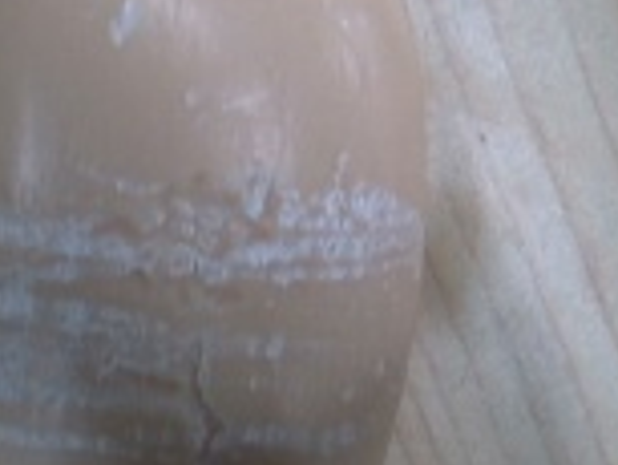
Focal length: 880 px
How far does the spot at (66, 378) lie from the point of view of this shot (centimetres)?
9.0
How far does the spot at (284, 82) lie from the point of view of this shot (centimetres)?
9.0
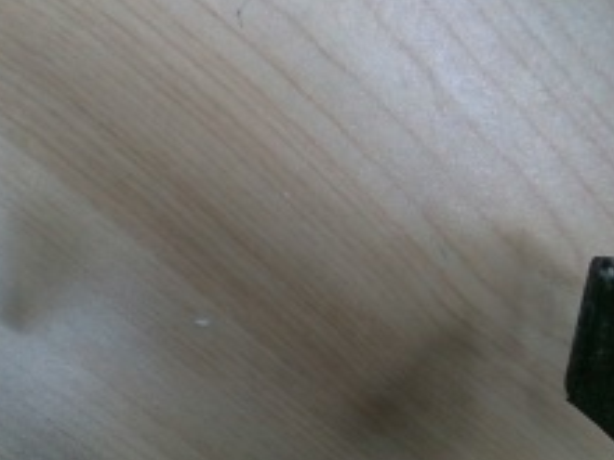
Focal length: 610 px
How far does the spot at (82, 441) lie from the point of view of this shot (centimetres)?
10.3
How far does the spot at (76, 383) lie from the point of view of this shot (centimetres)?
10.1
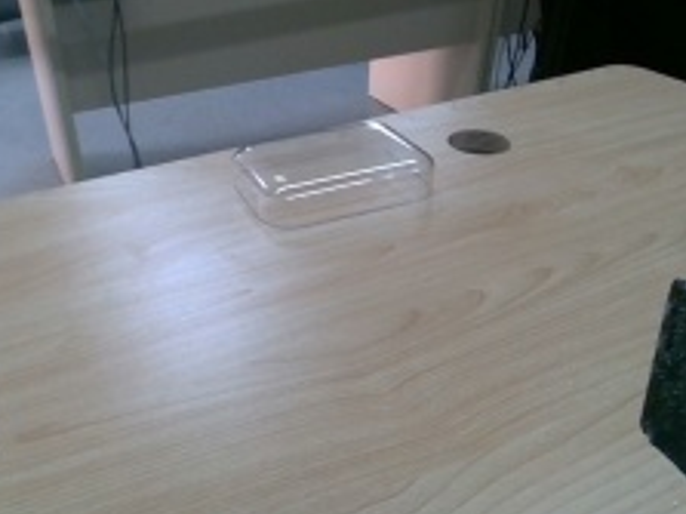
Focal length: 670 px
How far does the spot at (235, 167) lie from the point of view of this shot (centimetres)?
50.2
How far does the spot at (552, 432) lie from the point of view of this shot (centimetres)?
30.4
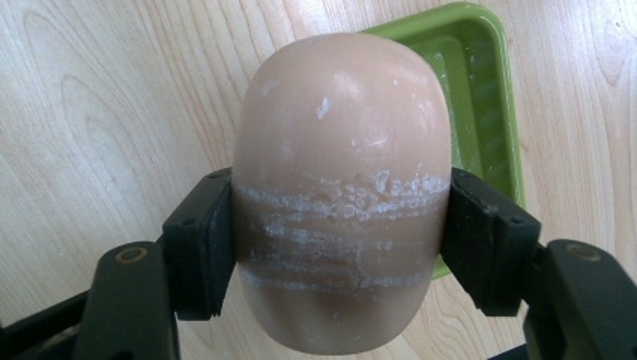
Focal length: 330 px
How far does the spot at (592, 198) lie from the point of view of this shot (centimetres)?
21.8
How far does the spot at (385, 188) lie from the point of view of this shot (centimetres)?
7.5
